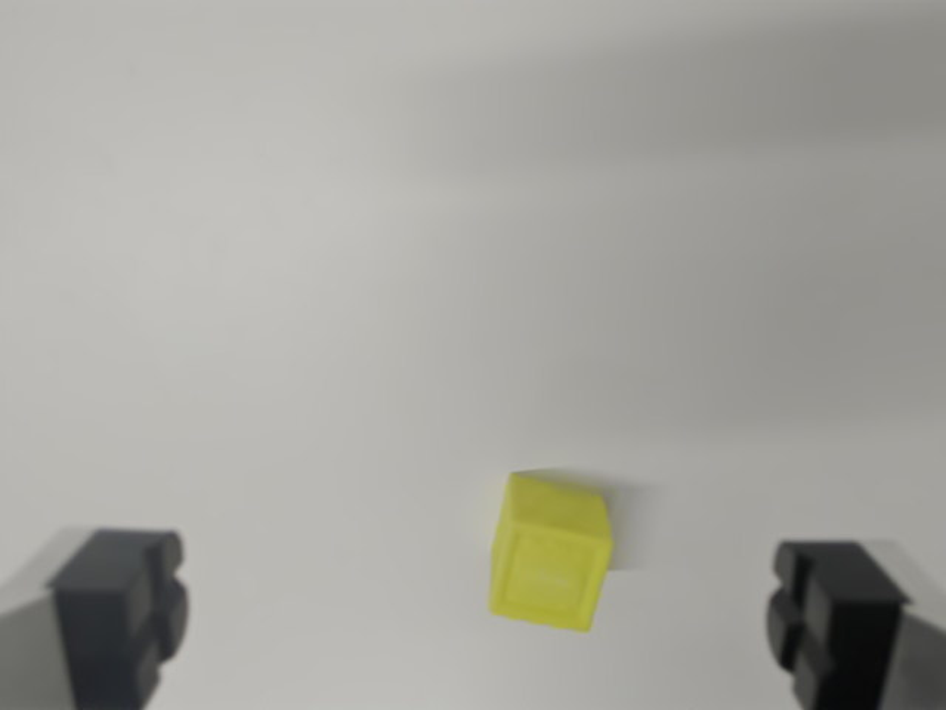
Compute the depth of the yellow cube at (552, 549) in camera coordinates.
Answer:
~38.2 centimetres
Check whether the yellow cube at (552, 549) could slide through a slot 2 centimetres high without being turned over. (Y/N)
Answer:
N
